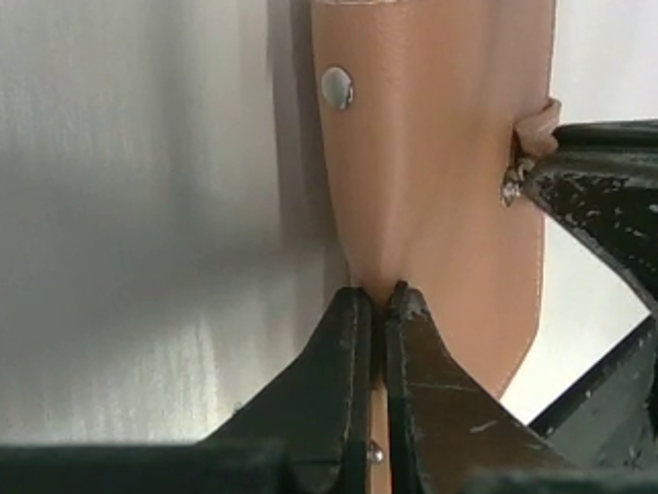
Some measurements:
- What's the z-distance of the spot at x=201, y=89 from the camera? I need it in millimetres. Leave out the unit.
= 124
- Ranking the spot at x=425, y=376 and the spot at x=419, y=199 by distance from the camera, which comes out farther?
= spot at x=419, y=199
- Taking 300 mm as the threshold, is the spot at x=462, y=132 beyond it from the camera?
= No.
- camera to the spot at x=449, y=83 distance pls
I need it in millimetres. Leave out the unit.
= 134
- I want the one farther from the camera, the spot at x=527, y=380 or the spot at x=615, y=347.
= spot at x=615, y=347
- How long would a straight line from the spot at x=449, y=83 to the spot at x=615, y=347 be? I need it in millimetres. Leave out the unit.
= 242
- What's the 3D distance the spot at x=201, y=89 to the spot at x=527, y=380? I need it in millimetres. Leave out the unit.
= 184
